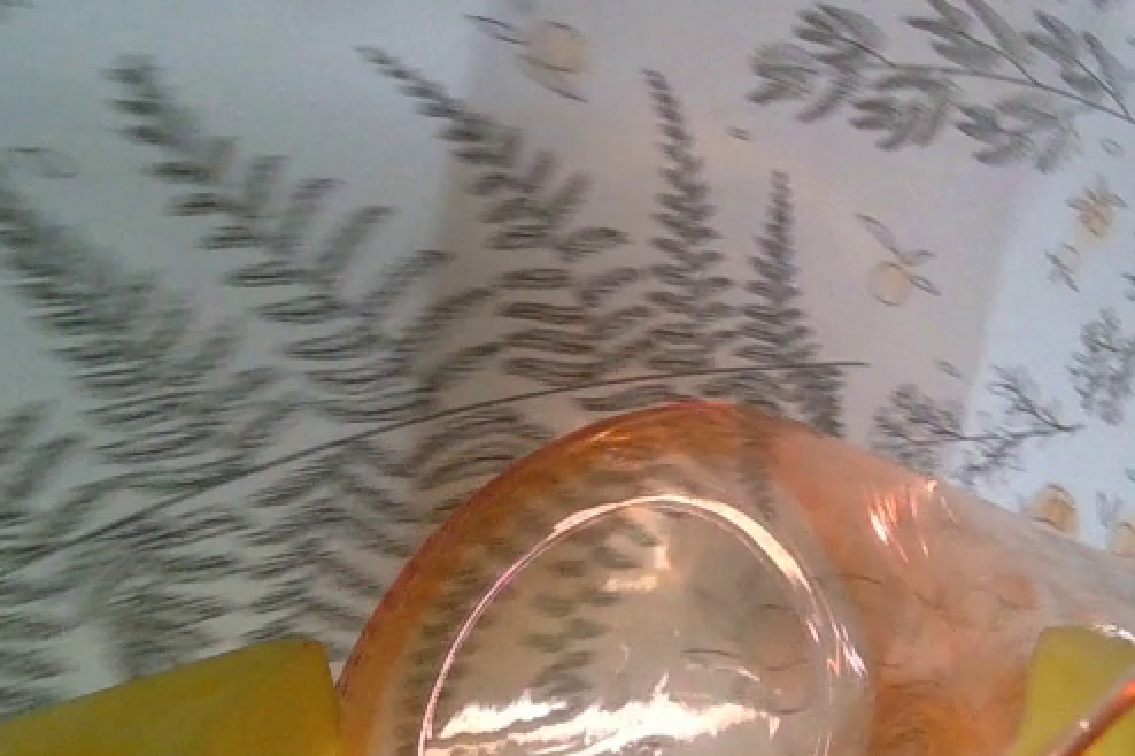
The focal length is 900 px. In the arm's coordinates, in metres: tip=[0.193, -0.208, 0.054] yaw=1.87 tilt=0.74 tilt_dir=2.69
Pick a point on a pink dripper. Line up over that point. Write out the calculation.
Pink dripper: at (662, 669)
Where the gripper would land: (534, 603)
Error right in the image ≈ 0.021 m
Error up in the image ≈ -0.013 m
Image right, in the arm's axes = (cos(yaw), sin(yaw)) = (cos(1.87), sin(1.87)) = (-0.295, 0.956)
Image up, in the arm's axes = (-sin(yaw), cos(yaw)) = (-0.956, -0.295)
Move = error right · image right + error up · image up = 0.021 · (-0.295, 0.956) + (-0.013) · (-0.956, -0.295) = (0.006, 0.024) m
New position = tip + move = (0.193, -0.208) + (0.006, 0.024) = (0.199, -0.184) m
Length of the move = √(0.006² + 0.024²) = 0.025 m
Lined up before the move (within 0.02 m)? 0.025 ≥ 0.02, so no
